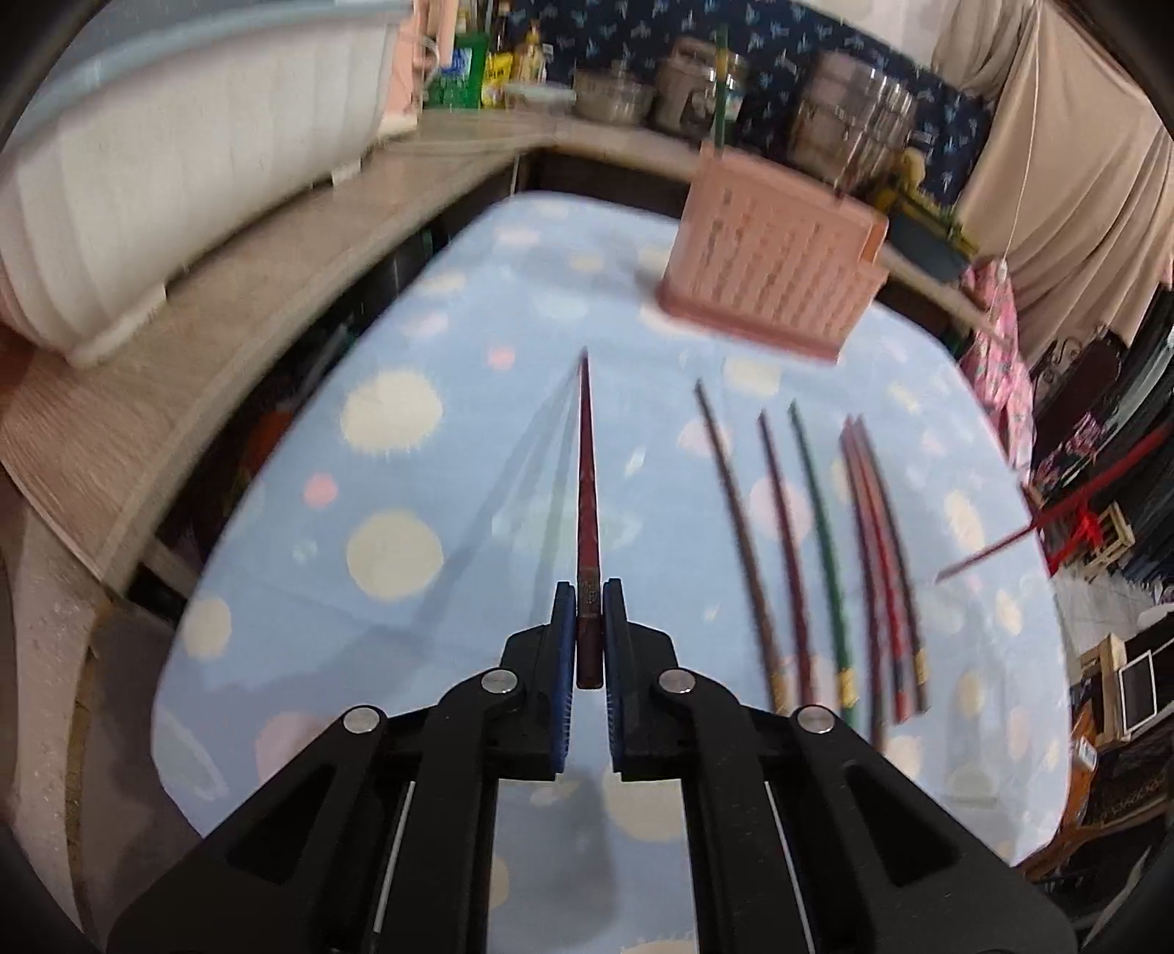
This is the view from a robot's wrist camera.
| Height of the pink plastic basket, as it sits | 141 mm |
